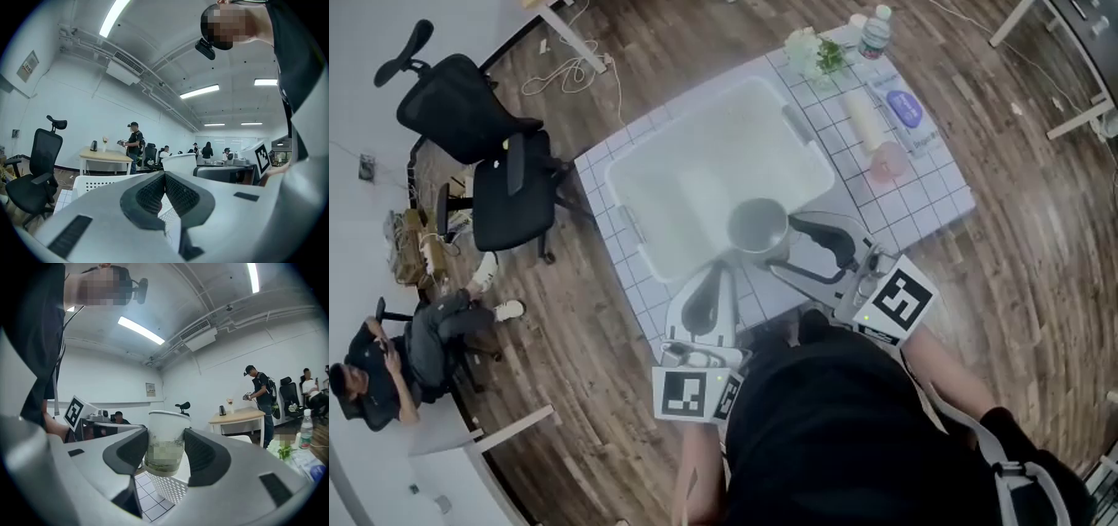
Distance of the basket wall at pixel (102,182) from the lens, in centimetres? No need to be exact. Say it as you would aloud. Twenty-four centimetres.
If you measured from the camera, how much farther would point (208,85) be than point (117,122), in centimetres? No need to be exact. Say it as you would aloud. Forty-one centimetres.
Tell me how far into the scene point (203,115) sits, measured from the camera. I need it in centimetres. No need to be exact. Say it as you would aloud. Four hundred eighty-nine centimetres.
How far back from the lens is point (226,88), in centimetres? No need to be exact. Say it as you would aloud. Two hundred forty-two centimetres.
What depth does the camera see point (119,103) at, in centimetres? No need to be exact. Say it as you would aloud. Two hundred twenty centimetres.
